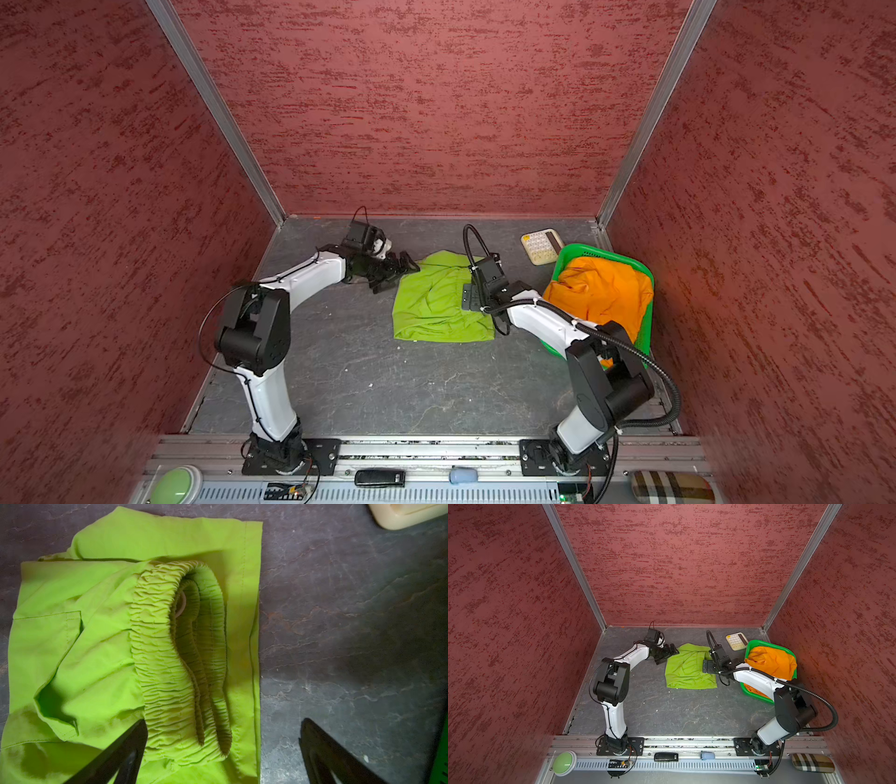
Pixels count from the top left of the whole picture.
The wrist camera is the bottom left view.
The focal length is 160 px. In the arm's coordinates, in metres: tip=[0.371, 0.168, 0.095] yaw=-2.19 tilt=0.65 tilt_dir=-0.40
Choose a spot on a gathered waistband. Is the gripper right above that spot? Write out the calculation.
Gathered waistband: at (169, 654)
Going straight down, the gripper lands at: (230, 704)
Error right in the image ≈ -0.039 m
Error up in the image ≈ 0.045 m
Image right, in the arm's axes = (cos(yaw), sin(yaw)) = (cos(-2.19), sin(-2.19)) = (-0.580, -0.814)
Image up, in the arm's axes = (-sin(yaw), cos(yaw)) = (0.814, -0.580)
Move = error right × image right + error up × image up = -0.039 × (-0.580, -0.814) + 0.045 × (0.814, -0.580) = (0.059, 0.006) m
Goal = tip + move = (0.371, 0.168) + (0.059, 0.006) = (0.430, 0.174) m
Distance to move = √(0.059² + 0.006²) = 0.059 m
Lined up (within 0.02 m)? 0.059 ≥ 0.02, so no
